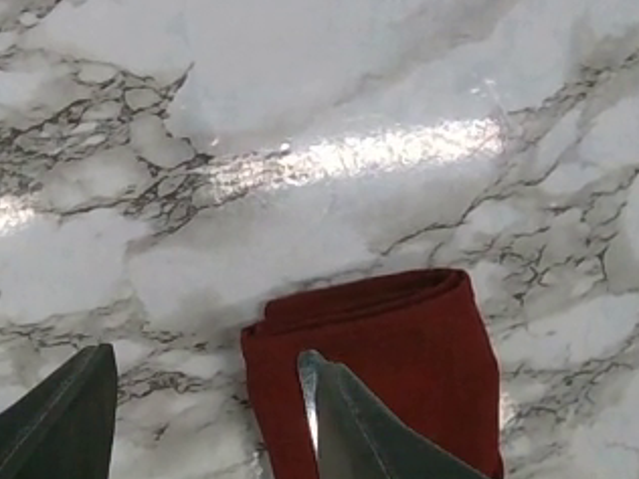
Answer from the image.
Seen from the camera, the point at 43,473 lies at a depth of 0.094 metres.
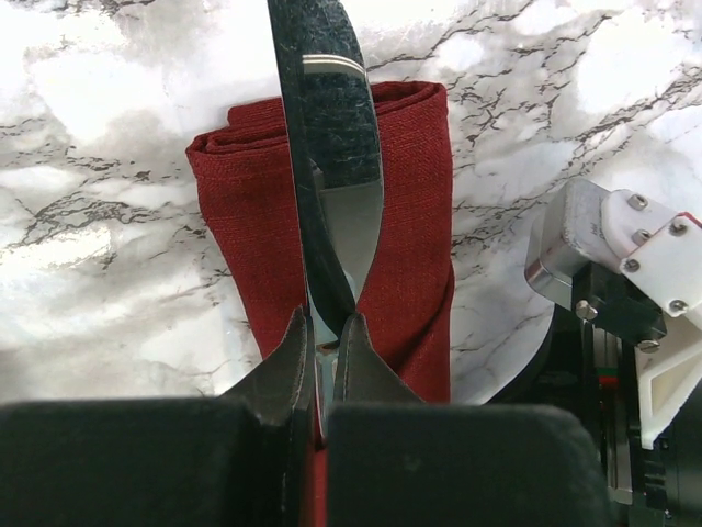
Seen from the camera, the point at 353,238 lies at a depth of 0.113 metres.
